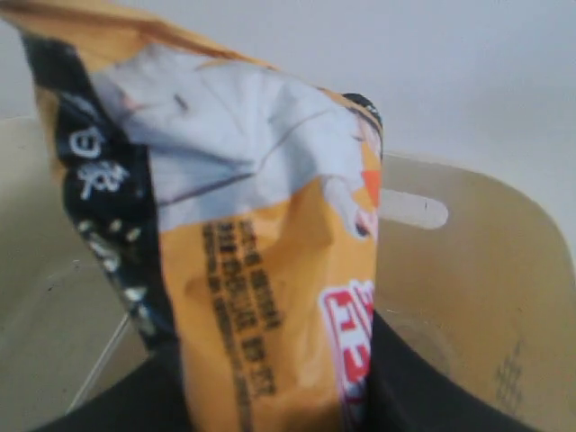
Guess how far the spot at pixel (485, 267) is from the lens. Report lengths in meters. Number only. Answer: 0.264
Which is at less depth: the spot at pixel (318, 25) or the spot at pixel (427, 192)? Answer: spot at pixel (427, 192)
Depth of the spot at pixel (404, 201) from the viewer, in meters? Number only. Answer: 0.277
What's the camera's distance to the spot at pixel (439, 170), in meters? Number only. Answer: 0.256
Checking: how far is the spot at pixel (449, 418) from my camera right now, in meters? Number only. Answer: 0.078
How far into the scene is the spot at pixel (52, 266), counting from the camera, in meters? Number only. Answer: 0.374
